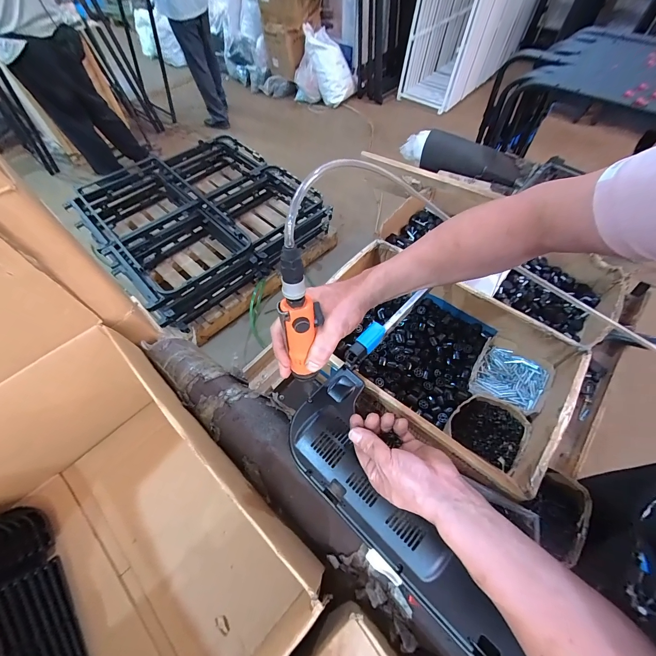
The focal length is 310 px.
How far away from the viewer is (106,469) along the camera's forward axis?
0.673 meters

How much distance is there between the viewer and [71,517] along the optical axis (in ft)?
2.031

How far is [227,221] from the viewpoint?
5.311 feet

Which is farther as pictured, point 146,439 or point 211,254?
point 211,254

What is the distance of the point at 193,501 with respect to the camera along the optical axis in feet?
2.065

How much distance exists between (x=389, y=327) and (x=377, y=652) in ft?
1.450

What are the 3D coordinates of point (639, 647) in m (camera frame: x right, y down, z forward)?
(0.261, 0.269, 0.260)

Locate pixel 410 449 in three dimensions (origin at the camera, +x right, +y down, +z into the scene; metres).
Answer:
(0.112, 0.165, 0.418)

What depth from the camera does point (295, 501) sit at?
481 millimetres

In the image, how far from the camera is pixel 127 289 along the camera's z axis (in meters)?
1.742

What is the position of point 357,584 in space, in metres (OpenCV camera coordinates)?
(0.041, 0.357, 0.431)

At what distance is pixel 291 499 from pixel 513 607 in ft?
0.991

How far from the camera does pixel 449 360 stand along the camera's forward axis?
73.8 cm

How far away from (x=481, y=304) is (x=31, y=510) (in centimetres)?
102.0

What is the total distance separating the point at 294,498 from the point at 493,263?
0.444m

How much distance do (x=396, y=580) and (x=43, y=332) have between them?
24.70 inches

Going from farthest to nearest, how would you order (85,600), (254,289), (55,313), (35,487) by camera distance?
(254,289) → (35,487) → (85,600) → (55,313)

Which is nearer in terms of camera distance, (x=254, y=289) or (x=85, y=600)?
(x=85, y=600)

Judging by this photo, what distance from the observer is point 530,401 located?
0.669 metres

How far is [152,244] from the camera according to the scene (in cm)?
167.1

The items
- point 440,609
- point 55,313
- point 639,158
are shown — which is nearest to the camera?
point 639,158

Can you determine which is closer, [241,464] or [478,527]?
[478,527]

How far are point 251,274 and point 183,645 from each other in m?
1.371
